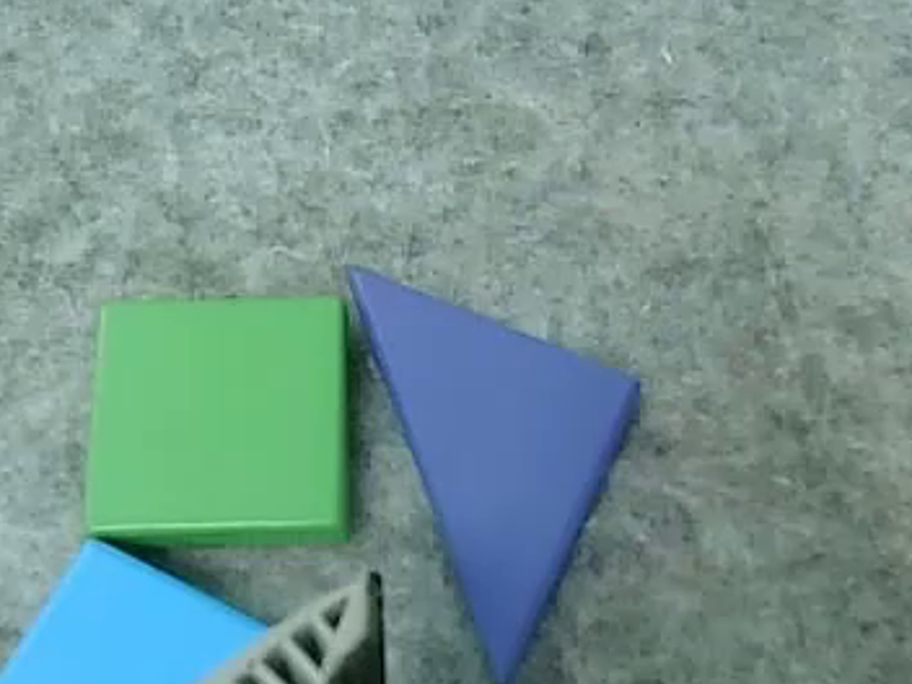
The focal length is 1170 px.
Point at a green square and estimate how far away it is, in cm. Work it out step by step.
Pixel: (218, 418)
Opposite edges: (91, 421), (351, 421)
Size in pixels = 351 − 91 = 260 px
Physical size ≈ 3.5 cm
Depth = focal length × physical size ÷ size in pixels = 1170 × 3.5 ÷ 260 = 15.8 cm
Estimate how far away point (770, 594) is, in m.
0.17
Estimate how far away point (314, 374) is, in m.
0.16
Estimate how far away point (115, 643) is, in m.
0.15
